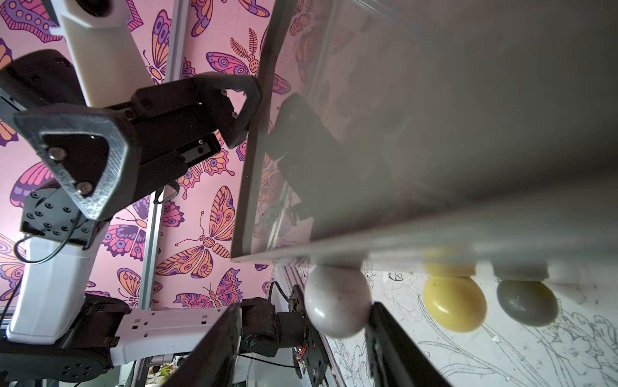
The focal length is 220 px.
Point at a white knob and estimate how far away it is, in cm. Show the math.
Location: (335, 301)
Edge pixels: (305, 303), (371, 297)
Apparent size = √((371 − 305)² + (303 − 297)²) = 66 px
Physical size ≈ 2.5 cm
Depth = focal length × physical size ÷ apparent size = 220 × 2.5 ÷ 66 = 8.3 cm
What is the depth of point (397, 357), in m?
0.063
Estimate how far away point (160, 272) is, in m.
0.680
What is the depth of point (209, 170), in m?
0.643
